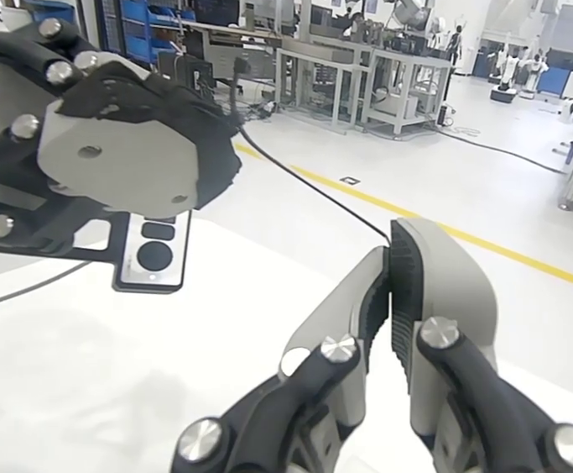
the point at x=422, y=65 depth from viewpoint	3681 mm
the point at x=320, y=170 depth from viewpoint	2778 mm
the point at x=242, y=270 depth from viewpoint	552 mm
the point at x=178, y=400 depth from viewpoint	365 mm
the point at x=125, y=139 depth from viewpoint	132 mm
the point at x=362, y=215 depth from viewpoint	2201 mm
